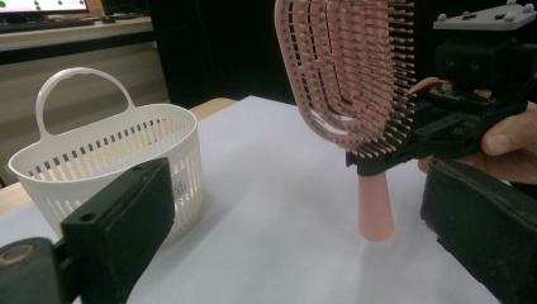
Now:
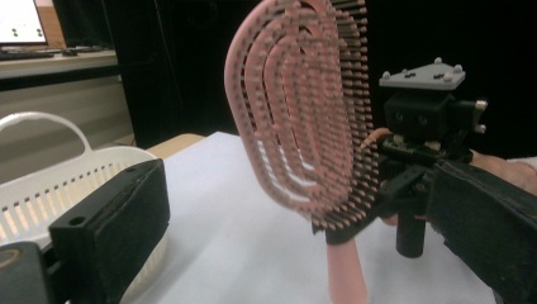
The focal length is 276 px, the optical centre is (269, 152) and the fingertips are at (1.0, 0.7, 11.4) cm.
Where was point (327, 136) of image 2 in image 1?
[367, 73]
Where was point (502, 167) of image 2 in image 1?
out of view
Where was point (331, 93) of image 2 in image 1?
[375, 30]
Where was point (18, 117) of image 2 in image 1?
[70, 71]
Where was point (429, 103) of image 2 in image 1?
[485, 46]
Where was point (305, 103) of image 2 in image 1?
[348, 38]
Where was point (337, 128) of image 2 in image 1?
[378, 65]
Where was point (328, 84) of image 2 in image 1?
[373, 21]
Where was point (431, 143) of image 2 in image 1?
[481, 91]
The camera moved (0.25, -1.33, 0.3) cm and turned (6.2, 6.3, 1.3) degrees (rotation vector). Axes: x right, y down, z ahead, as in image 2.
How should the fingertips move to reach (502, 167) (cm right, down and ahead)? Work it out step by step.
Match in image 1: out of view, so can't triangulate
Estimated depth ~ 21.0 cm
Right of the camera ~ 18.0 cm
Down from the camera ~ 1.2 cm
From the fingertips = (right, down, depth) - fingertips = (18.0, 1.2, 21.0) - (1.0, 0.7, 11.4) = (17.0, 0.5, 9.6) cm
Is that point where the fingertips would close? no
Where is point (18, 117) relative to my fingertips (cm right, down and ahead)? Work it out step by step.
Match in image 1: (70, 71)
Lens distortion: small
Corrected for the turn = (70, 71) rotated by (-6.2, -6.3, -1.3) degrees = (24, 102)
Parallax in y = 102 - 117 = -15 px
Pixels from centre = 102 - 152 = -50 px
Depth = (focal length * move down - pixels from centre * move ahead) / parallax = (276 * (-1.33) - (-50) * 0.3) / (-15) = (-367.08 - (-15)) / (-15) = -352.08 / (-15) = 23.5 cm
Right of the camera ~ -21.6 cm
Down from the camera ~ -3.0 cm
From the fingertips = (right, down, depth) - fingertips = (-21.6, -3.0, 23.5) - (1.0, 0.7, 11.4) = (-22.6, -3.7, 12.1) cm
Is that point where the fingertips would close? no
